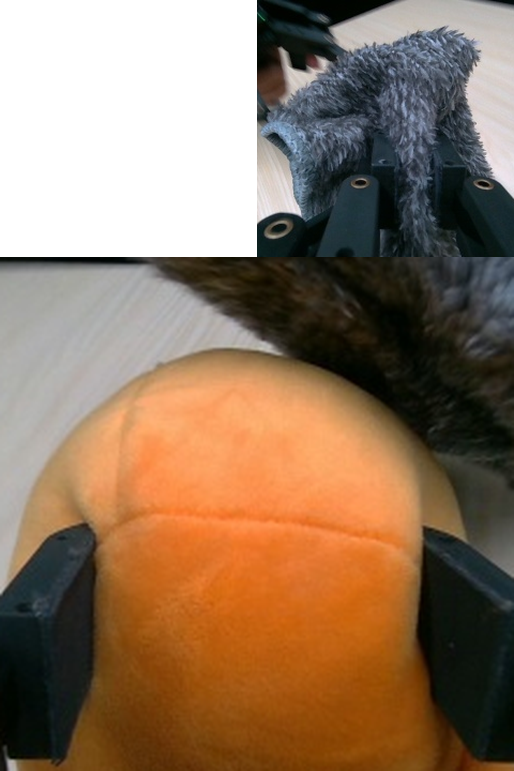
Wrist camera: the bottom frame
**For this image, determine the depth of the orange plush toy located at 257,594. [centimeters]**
Roughly 8.1 centimeters from the viewpoint.

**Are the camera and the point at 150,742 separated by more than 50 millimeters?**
Yes

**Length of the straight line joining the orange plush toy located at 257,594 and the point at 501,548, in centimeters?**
17.0 centimeters or so.

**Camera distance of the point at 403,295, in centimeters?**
Approximately 11.7 centimeters.

